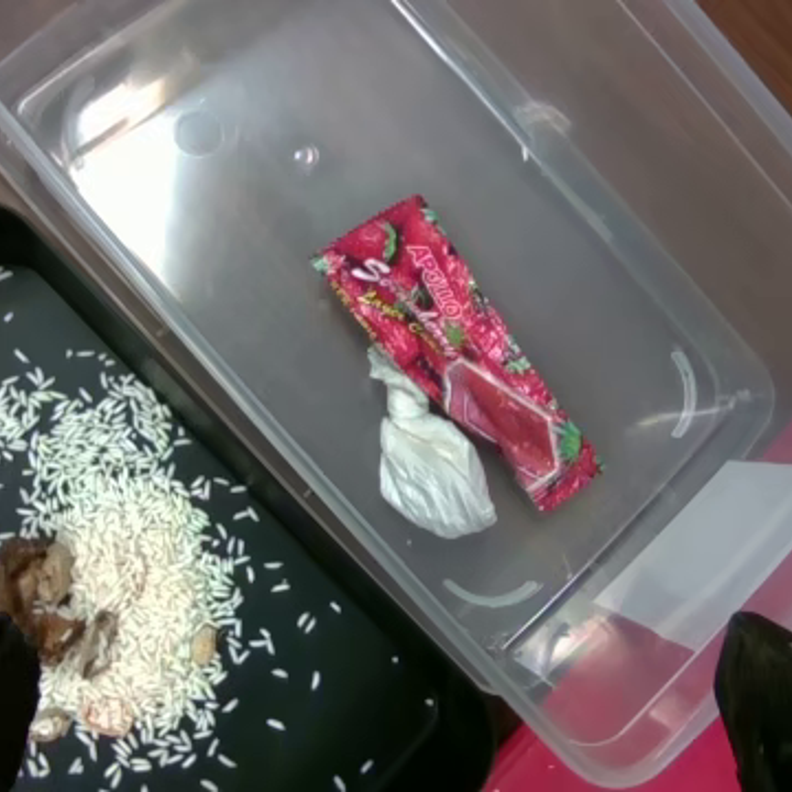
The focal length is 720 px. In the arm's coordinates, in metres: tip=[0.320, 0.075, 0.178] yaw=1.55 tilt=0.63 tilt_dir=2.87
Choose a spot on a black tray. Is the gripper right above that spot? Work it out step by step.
Black tray: at (427, 733)
Where the gripper would land: (289, 555)
Gap right in the picture ≈ 0.055 m
Gap up in the picture ≈ -0.068 m
Picture right, in the arm's axes = (cos(yaw), sin(yaw)) = (cos(1.55), sin(1.55)) = (0.021, 1.000)
Picture up, in the arm's axes = (-sin(yaw), cos(yaw)) = (-1.000, 0.021)
Move = gap right × picture right + gap up × picture up = 0.055 × (0.021, 1.000) + (-0.068) × (-1.000, 0.021) = (0.069, 0.054) m
New position = tip + move = (0.320, 0.075) + (0.069, 0.054) = (0.389, 0.129) m
Distance to move = √(0.069² + 0.054²) = 0.088 m
Lined up (within 0.02 m)? 0.088 ≥ 0.02, so no
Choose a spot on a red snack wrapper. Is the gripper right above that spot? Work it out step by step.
Red snack wrapper: at (392, 267)
Where the gripper would land: (289, 555)
Gap right in the picture ≈ 0.036 m
Gap up in the picture ≈ 0.112 m
Picture right, in the arm's axes = (cos(yaw), sin(yaw)) = (cos(1.55), sin(1.55)) = (0.021, 1.000)
Picture up, in the arm's axes = (-sin(yaw), cos(yaw)) = (-1.000, 0.021)
Move = gap right × picture right + gap up × picture up = 0.036 × (0.021, 1.000) + 0.112 × (-1.000, 0.021) = (-0.111, 0.038) m
New position = tip + move = (0.320, 0.075) + (-0.111, 0.038) = (0.209, 0.113) m
Distance to move = √((-0.111)² + 0.038²) = 0.117 m
Lined up (within 0.02 m)? 0.117 ≥ 0.02, so no
